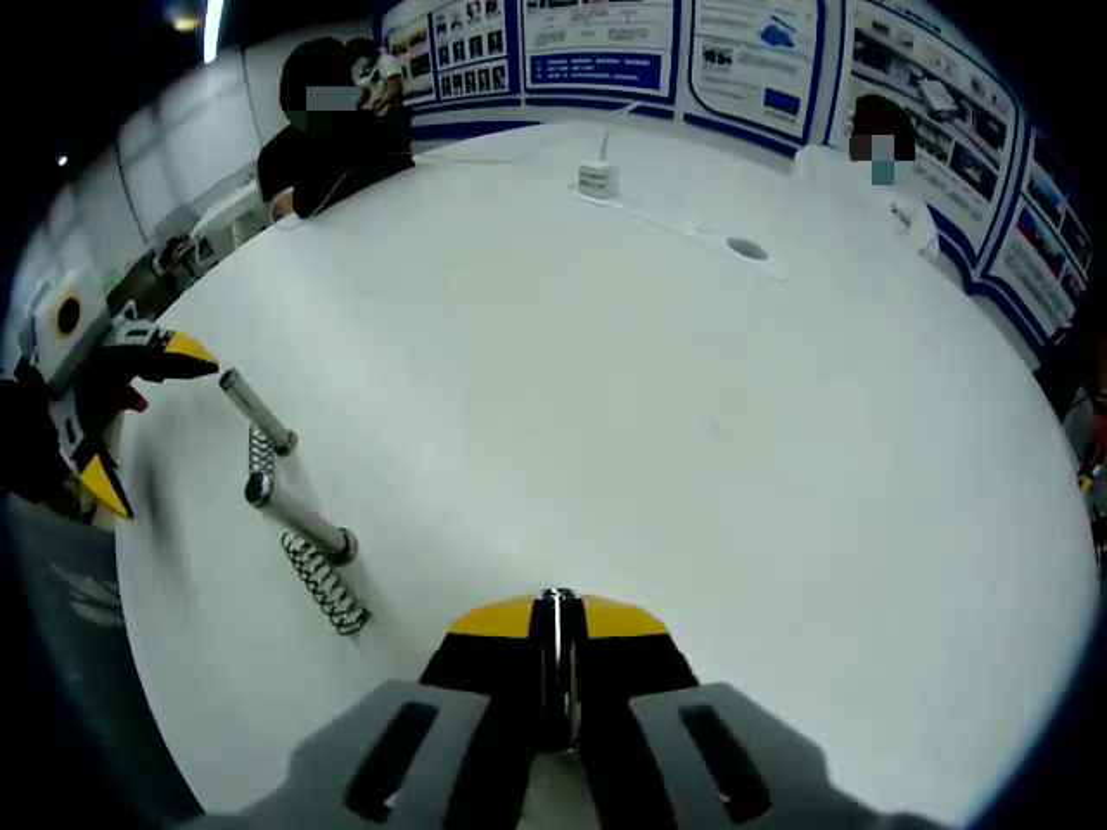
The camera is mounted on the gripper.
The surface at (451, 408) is 0.0 centimetres above the table.
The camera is 13.4 centimetres above the table.
